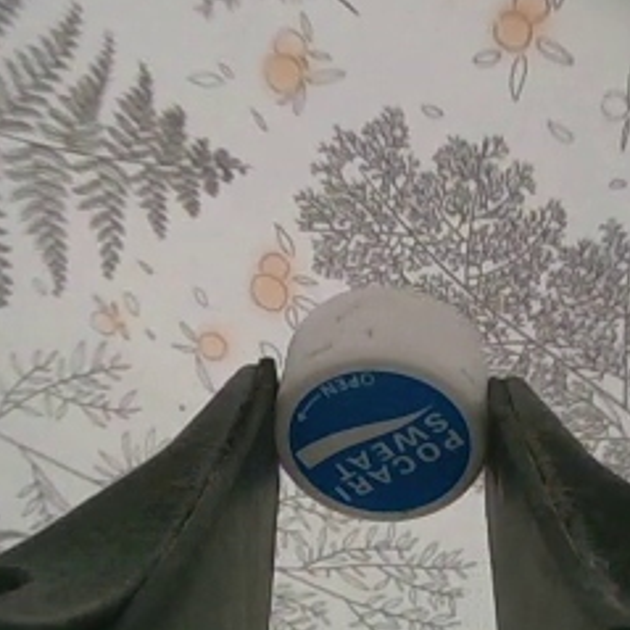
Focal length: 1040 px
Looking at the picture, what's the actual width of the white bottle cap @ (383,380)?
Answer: The real width of the white bottle cap @ (383,380) is roughly 1.1 inches.
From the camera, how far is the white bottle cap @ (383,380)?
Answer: The distance from the camera to the white bottle cap @ (383,380) is 5.2 inches.
